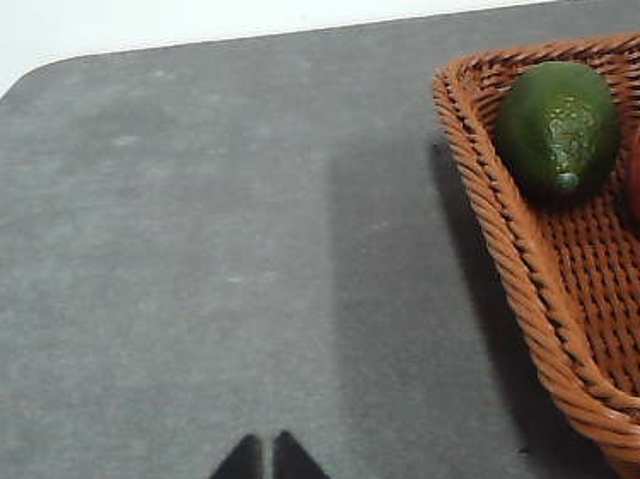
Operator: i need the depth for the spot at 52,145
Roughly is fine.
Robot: 55 centimetres
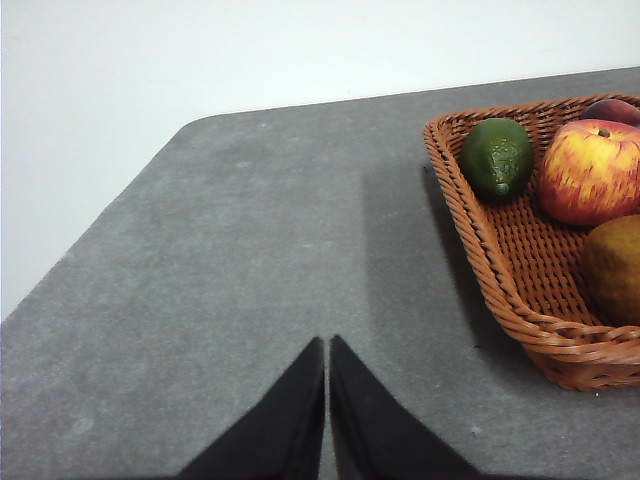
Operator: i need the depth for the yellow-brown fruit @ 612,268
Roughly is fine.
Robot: 25 centimetres
